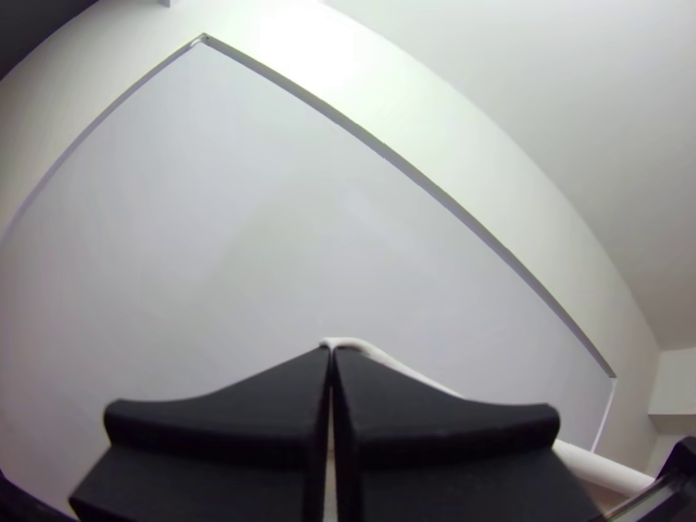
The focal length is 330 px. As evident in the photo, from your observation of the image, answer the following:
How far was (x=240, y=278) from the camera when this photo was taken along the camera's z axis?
623mm

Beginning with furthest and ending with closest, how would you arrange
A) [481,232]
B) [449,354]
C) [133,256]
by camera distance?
[481,232], [449,354], [133,256]

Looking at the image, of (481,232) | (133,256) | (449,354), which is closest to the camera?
(133,256)

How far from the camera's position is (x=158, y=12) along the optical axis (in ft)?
2.459

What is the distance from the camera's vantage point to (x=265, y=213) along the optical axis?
0.670 m

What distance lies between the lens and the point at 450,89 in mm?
966

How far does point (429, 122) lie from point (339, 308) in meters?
0.596

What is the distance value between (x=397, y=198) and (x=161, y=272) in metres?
0.544

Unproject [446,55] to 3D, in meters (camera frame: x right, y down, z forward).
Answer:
(0.319, -0.649, 0.880)

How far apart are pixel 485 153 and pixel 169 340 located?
3.185ft

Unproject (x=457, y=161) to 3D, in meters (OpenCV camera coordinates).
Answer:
(0.309, -0.277, 0.870)

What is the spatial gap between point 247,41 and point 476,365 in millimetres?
1071

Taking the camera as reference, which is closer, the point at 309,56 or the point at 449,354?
the point at 449,354

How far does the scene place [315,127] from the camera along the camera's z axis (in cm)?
76.2

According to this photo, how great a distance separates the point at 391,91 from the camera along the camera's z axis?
2.864 ft

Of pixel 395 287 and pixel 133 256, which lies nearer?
pixel 133 256

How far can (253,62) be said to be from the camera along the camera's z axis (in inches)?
30.36

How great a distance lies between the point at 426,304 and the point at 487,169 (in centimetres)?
47.4

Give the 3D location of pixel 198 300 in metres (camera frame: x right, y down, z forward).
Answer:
(-0.284, 0.074, 0.589)

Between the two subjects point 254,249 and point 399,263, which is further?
point 399,263

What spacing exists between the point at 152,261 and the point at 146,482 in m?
0.654

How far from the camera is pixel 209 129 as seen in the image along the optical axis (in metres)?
0.682

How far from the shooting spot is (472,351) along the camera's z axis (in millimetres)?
731
